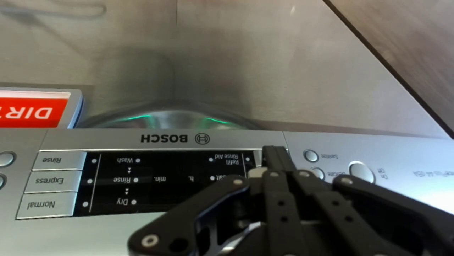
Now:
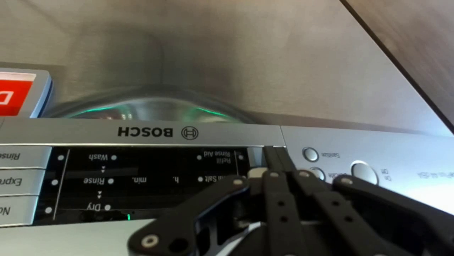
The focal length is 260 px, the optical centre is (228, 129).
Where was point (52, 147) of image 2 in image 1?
[87, 152]
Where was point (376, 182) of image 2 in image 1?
[373, 181]
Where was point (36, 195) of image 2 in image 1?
[75, 192]
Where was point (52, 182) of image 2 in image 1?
[88, 181]
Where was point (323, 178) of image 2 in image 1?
[323, 177]
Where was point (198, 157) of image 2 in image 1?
[210, 159]
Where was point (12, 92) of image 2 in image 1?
[51, 108]
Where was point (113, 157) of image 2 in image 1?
[137, 160]
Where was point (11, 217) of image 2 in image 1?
[55, 209]
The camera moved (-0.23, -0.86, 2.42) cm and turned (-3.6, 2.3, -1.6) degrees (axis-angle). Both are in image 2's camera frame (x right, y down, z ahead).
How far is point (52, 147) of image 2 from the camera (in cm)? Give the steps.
In image 1: (87, 152)
Lens distortion: small
Corrected for the turn = (87, 152) rotated by (3.6, -2.3, 1.6) degrees = (73, 132)
Parallax in x = 73 - 52 = 21 px
Pixels from centre = 73 - 228 = -155 px
Depth = (focal length * move right - pixels from centre * move ahead) / parallax = (260 * (-0.23) - (-155) * 2.42) / 21 = (-59.8 - (-375.1)) / 21 = 315.3 / 21 = 15.0 cm
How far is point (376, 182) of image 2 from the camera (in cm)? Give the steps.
In image 1: (373, 181)
Lens distortion: small
Corrected for the turn = (373, 181) rotated by (3.6, -2.3, 1.6) degrees = (357, 167)
Parallax in x = 357 - 376 = -19 px
Pixels from centre = 357 - 228 = 129 px
Depth = (focal length * move right - pixels from centre * move ahead) / parallax = (260 * (-0.23) - 129 * 2.42) / (-19) = (-59.8 - 312.18) / (-19) = -371.98 / (-19) = 19.6 cm
